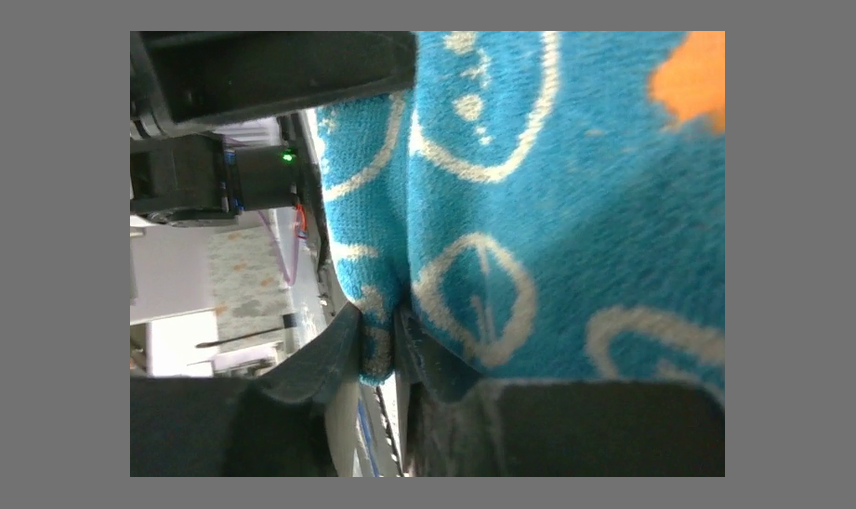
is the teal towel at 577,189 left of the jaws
no
